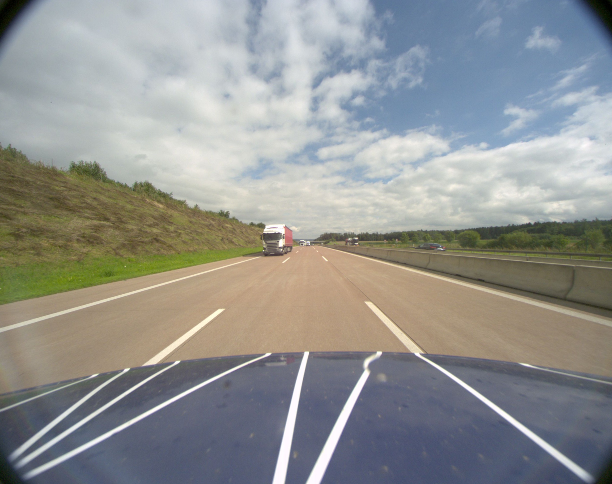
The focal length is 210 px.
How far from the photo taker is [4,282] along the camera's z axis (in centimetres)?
917

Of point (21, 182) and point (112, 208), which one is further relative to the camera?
point (112, 208)

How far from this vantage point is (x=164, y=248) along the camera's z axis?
21.7 metres

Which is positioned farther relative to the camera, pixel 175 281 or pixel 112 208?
pixel 112 208

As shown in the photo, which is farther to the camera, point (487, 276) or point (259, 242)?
point (259, 242)

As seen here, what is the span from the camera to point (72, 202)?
62.9ft

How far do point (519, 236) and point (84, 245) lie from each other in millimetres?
99725

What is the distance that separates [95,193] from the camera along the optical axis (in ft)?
79.5

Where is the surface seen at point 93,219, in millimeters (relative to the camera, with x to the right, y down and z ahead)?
(-18332, -2109, 18455)

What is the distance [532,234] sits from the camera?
6886cm

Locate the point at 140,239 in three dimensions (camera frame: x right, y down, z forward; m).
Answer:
(-15.53, -0.44, 20.05)

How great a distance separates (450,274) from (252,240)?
5484 centimetres

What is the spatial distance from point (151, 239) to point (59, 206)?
6.51 meters

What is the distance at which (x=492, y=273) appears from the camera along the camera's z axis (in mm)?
7187

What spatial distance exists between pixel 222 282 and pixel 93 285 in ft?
17.2

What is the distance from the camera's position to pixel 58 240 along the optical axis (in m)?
13.6

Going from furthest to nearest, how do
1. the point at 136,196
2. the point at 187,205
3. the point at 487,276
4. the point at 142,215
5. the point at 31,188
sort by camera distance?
the point at 187,205 > the point at 136,196 > the point at 142,215 > the point at 31,188 > the point at 487,276

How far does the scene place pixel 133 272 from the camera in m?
14.2

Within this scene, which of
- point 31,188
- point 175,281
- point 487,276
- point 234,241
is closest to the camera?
point 487,276

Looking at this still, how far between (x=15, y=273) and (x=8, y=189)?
10742 mm

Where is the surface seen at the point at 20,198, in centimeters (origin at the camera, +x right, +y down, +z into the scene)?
(-2028, -326, 1521)

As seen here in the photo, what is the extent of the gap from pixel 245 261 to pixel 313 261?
7.04m

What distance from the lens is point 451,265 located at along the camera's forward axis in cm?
930
